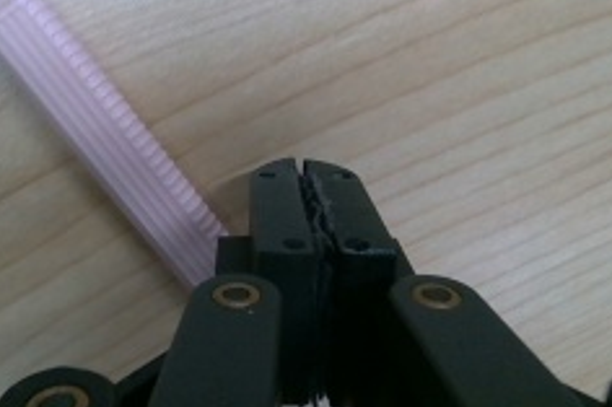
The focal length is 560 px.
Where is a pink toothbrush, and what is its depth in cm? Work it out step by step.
Location: (68, 94)
Endpoints: (29, 88), (81, 45)
Size in pixels = sqrt((81 - 29)**2 + (88 - 45)**2) = 67 px
True size ~ 1.1 cm
Depth = focal length * true size / size in pixels = 560 * 1.1 / 67 = 9.2 cm
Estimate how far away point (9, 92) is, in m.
0.095
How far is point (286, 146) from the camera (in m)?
0.108
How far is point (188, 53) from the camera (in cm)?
10.1
